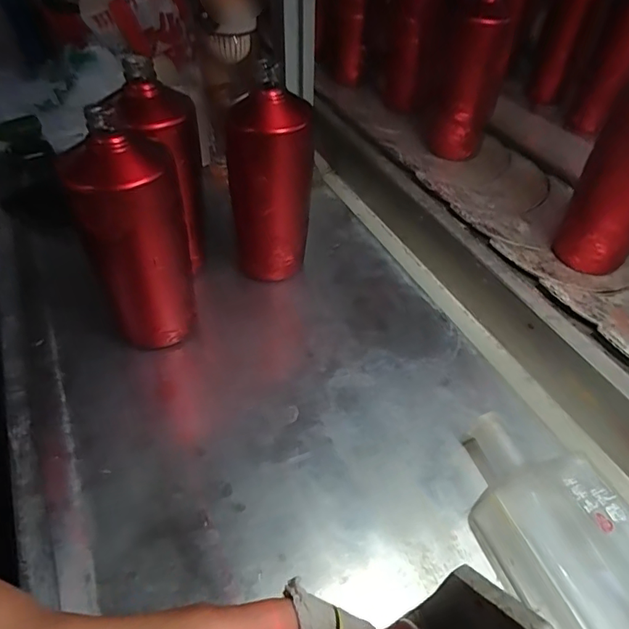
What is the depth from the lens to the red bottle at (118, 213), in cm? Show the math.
Opposite edges: (91, 105), (181, 342)
Actual span across the line of sight ≈ 21.2 cm
Apparent span = √((181 - 91)² + (342 - 105)²) = 254 px
Focal length ≈ 480 px
Depth = focal length × actual span / apparent span = 480 × 21.2 / 254 = 40.1 cm
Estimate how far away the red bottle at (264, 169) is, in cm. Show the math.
Opposite edges: (268, 57), (268, 281)
Actual span across the line of sight ≈ 22.3 cm
Apparent span = 281 - 57 = 224 px
Depth = focal length × actual span / apparent span = 480 × 22.3 / 224 = 47.8 cm
